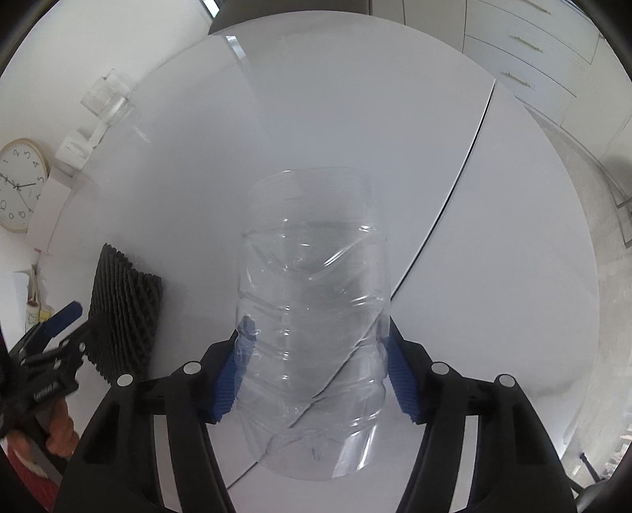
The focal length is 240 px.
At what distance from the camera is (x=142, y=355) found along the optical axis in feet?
0.495

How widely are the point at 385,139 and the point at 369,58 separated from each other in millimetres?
139

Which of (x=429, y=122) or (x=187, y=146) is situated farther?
(x=187, y=146)

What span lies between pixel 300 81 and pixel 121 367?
31.6 centimetres

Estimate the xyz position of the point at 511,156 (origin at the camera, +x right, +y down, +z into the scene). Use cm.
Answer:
(15.3, -8.1, 13.1)

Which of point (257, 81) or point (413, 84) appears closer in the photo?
point (413, 84)

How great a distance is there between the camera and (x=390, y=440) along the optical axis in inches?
4.18

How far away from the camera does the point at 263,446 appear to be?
11.8 cm

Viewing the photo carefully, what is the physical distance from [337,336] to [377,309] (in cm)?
2.6

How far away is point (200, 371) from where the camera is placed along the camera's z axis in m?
0.075

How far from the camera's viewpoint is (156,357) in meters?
0.158

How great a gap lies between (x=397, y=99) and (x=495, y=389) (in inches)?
8.50

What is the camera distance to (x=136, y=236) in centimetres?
20.2

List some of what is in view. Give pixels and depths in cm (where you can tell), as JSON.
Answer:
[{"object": "crumpled clear plastic bottle", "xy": [311, 276]}, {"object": "basket", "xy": [126, 315], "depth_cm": 14.7}]

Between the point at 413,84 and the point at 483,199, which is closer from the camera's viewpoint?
the point at 483,199

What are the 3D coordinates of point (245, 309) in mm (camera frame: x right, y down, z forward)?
(-43, 31, 145)

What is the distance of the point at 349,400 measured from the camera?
0.115 metres

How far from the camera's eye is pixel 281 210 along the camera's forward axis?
157 millimetres
